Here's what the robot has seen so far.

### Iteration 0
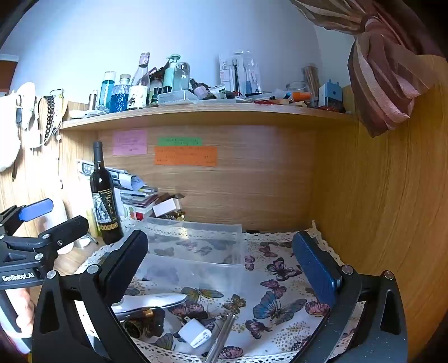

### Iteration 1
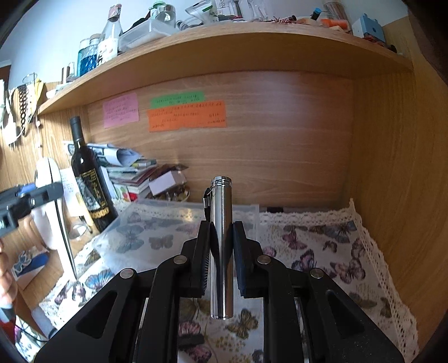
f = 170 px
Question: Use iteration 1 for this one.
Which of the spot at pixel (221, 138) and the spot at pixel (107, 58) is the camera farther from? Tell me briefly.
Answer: Probably the spot at pixel (221, 138).

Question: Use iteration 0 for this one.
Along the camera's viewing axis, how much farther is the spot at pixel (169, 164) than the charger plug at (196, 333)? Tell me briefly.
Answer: Roughly 37.0 cm.

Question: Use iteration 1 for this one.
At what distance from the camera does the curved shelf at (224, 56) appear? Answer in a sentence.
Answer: The curved shelf at (224, 56) sits about 20.8 cm away.

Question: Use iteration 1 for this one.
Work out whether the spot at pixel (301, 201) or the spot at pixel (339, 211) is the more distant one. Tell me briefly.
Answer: Probably the spot at pixel (301, 201).

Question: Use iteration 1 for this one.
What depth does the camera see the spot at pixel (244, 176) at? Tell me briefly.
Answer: Maybe 42.7 cm.

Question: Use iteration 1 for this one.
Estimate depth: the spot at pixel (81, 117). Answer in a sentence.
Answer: I'd estimate 40.1 cm.

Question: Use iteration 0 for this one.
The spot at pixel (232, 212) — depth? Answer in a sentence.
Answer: Its depth is about 55.4 cm.

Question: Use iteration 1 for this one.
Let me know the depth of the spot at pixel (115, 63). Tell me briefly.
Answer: Looks like 15.7 cm.

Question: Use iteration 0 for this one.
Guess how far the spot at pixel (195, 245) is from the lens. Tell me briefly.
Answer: Approximately 44.6 cm.

